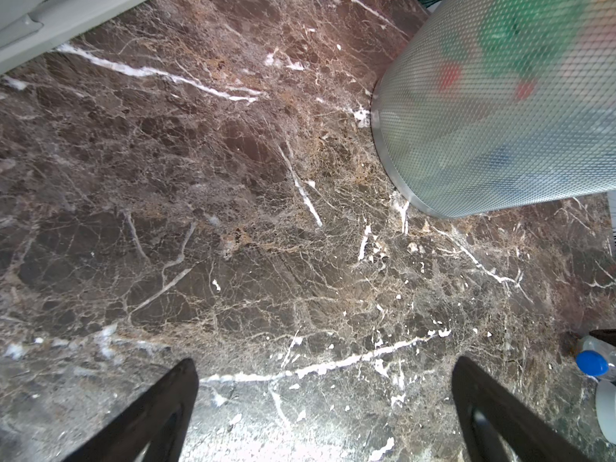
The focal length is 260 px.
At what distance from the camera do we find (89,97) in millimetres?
201

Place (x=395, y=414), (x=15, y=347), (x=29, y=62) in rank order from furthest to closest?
(x=395, y=414) → (x=29, y=62) → (x=15, y=347)

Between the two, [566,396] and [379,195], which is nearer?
[379,195]

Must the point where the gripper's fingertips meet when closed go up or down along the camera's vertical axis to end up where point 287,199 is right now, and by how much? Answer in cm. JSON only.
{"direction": "up", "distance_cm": 7.7}

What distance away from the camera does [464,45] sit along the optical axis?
205 mm

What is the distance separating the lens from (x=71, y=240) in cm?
18.4

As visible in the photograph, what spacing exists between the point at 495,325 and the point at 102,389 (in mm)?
424

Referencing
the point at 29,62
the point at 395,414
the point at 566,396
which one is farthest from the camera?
the point at 566,396

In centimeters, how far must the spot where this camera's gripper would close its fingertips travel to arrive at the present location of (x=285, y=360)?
14.5

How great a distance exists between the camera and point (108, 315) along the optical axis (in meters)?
0.186

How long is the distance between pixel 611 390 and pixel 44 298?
0.737 m

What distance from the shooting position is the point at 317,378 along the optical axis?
0.236 m

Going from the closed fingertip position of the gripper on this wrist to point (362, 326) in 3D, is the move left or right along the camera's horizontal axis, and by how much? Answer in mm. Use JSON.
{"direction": "right", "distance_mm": 51}

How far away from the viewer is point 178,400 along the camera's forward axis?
0.086m

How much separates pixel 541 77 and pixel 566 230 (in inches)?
18.31

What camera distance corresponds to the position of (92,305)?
0.184 m

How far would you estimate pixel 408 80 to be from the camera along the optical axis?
26.0 cm

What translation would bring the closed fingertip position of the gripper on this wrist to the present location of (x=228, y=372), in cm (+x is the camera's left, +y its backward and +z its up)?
(6.6, -11.4, -5.4)

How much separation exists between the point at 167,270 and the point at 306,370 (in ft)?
0.456

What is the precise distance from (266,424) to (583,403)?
52.2 centimetres

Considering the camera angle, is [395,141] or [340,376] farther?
[395,141]

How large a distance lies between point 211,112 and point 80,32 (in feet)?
0.331

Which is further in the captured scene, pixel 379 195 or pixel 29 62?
pixel 379 195

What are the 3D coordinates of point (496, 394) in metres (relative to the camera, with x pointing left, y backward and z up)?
(-0.054, -0.072, -0.043)

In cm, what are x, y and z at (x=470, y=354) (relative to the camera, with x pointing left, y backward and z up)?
(-20.4, -31.7, -14.3)

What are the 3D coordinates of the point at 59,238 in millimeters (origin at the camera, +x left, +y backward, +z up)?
(164, -182, -4)

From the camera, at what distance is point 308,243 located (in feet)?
0.830
